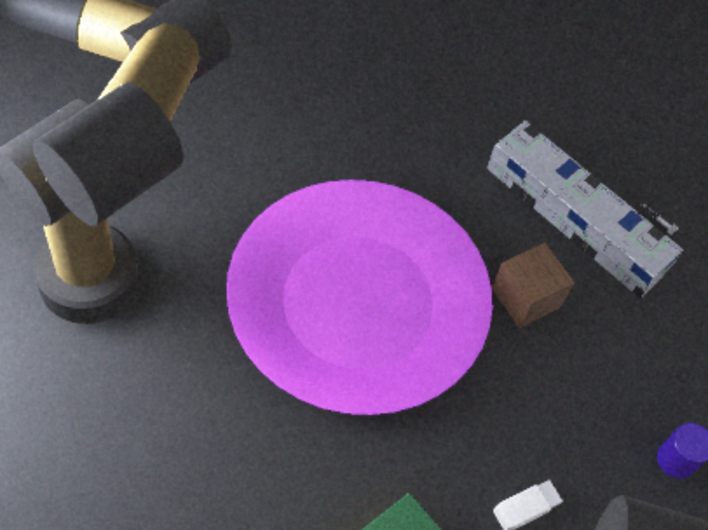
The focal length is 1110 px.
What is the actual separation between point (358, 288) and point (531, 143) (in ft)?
0.68

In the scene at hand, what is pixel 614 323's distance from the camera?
95.7 cm

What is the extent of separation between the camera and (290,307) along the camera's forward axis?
93.1 cm

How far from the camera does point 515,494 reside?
2.856ft

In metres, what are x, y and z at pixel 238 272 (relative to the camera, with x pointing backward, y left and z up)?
(-0.925, 0.097, -0.007)

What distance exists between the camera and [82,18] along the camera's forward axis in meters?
0.86

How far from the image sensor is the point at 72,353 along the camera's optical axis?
2.937 ft

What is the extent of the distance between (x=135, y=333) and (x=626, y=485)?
41.7cm

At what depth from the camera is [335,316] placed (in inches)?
36.63

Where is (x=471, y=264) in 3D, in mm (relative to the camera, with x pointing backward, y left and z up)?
(-951, -101, 1)

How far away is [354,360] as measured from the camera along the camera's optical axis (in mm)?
912

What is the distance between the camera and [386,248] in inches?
38.15
